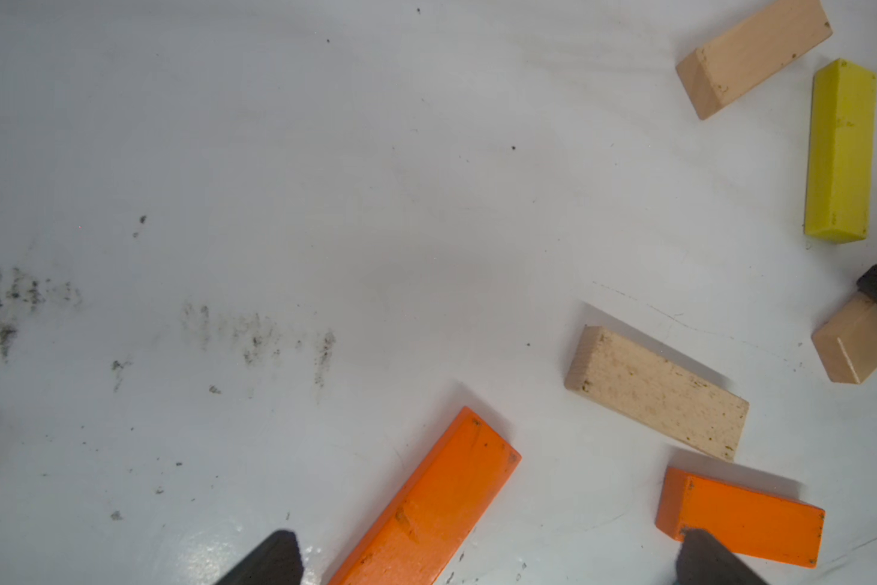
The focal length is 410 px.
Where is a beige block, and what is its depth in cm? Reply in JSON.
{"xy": [618, 374], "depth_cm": 17.6}
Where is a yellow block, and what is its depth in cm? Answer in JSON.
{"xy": [838, 132], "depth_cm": 21.4}
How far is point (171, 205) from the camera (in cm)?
14.5
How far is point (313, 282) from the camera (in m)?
0.16
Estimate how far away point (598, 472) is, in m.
0.19
